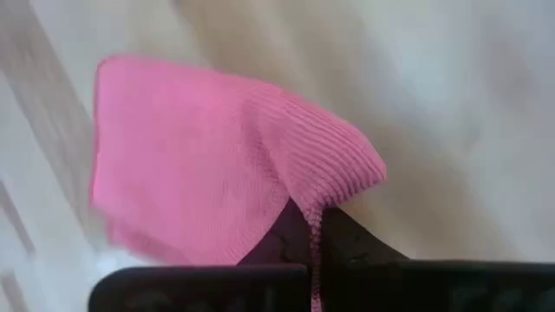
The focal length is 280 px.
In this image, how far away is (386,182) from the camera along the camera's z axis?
13.5 cm

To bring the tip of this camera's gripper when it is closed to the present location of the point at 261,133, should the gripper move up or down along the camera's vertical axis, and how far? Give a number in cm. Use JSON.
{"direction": "up", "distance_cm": 2.9}

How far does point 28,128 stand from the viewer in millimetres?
182

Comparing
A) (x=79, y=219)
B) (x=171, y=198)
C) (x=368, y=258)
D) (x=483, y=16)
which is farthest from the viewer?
(x=79, y=219)

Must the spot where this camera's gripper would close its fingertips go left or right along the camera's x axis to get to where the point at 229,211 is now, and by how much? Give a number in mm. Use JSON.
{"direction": "left", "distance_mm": 35}

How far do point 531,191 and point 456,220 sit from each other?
0.03m

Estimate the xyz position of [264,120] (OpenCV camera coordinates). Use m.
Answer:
(-0.006, -0.016, 0.126)

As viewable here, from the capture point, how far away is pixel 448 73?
125 millimetres

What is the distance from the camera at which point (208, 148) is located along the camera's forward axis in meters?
0.14

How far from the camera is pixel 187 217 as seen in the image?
15.0 cm

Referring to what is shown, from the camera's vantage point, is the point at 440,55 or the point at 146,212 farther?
the point at 146,212

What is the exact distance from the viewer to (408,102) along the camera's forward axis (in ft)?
0.43

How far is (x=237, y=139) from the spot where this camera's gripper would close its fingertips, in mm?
49

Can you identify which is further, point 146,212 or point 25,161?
point 25,161

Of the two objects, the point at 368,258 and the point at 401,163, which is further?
the point at 401,163

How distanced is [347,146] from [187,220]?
94 mm

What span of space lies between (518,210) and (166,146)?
0.558ft

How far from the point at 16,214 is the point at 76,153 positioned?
6.8cm

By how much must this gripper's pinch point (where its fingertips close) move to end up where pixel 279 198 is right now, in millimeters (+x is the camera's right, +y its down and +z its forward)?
(-10, 0, 22)

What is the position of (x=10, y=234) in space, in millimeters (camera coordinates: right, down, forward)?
(-183, 53, 191)

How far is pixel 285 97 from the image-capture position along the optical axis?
0.12m

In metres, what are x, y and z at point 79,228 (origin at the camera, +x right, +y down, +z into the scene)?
(-0.127, 0.045, 0.178)

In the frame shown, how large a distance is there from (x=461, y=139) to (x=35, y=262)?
0.27 metres

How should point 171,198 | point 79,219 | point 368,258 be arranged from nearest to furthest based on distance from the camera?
point 368,258 → point 171,198 → point 79,219

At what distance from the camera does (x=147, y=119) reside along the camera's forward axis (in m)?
0.15

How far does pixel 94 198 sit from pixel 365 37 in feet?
0.58

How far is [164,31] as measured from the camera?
0.15 meters
